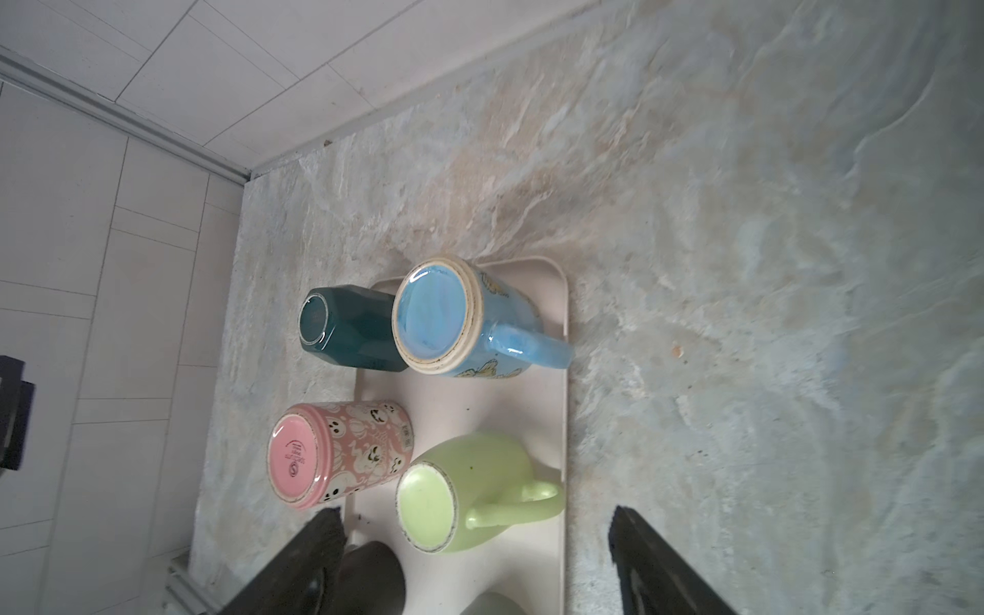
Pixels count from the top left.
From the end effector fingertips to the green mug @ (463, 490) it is 15.6 cm.
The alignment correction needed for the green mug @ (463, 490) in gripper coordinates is 0.5 cm to the left and 11.4 cm down.
